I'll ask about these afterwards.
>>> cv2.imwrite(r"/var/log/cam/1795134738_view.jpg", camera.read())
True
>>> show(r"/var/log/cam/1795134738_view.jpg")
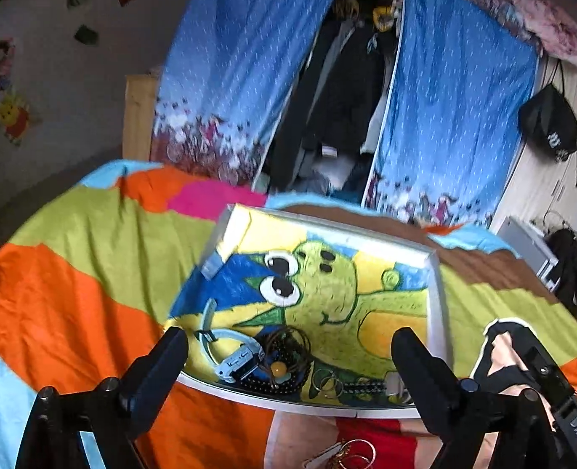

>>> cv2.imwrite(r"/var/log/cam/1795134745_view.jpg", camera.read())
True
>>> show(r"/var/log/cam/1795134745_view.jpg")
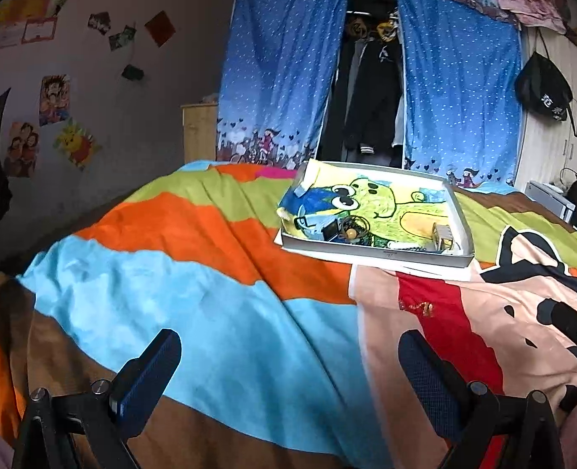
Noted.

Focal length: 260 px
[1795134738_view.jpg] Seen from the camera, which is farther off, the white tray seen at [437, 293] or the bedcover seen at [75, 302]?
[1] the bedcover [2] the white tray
[2]
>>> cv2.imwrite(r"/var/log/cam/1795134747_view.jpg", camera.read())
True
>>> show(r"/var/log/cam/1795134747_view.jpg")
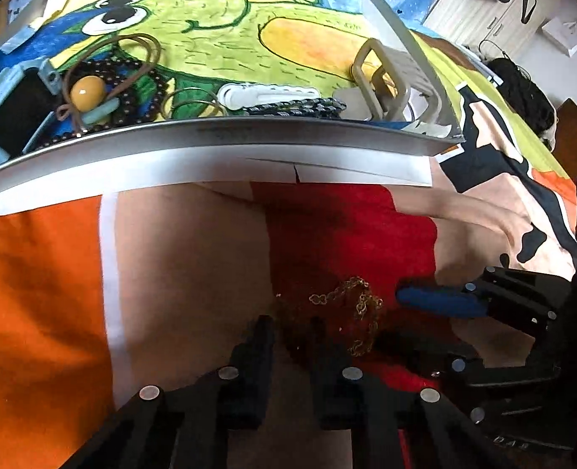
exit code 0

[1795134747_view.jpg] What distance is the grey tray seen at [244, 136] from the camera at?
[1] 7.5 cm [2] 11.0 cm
[2]
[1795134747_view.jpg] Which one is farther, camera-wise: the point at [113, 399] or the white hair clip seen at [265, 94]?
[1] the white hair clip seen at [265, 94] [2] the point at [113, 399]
[1]
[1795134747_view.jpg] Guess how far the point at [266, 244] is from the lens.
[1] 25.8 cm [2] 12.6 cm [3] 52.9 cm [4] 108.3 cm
[2]
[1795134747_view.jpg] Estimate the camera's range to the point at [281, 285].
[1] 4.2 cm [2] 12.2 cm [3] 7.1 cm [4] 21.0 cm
[2]
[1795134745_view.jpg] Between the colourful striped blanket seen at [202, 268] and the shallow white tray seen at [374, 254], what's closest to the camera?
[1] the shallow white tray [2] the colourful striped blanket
[2]
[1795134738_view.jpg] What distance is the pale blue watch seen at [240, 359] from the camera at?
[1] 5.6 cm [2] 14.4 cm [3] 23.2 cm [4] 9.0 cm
[3]
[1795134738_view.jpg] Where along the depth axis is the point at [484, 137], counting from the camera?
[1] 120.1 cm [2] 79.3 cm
[2]
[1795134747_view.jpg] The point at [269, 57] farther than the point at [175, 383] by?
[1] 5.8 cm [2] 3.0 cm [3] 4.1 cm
[1]
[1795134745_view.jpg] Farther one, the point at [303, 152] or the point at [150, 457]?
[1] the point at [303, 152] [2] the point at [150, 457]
[1]
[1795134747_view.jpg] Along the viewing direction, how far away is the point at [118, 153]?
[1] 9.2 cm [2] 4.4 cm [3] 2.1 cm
[1]
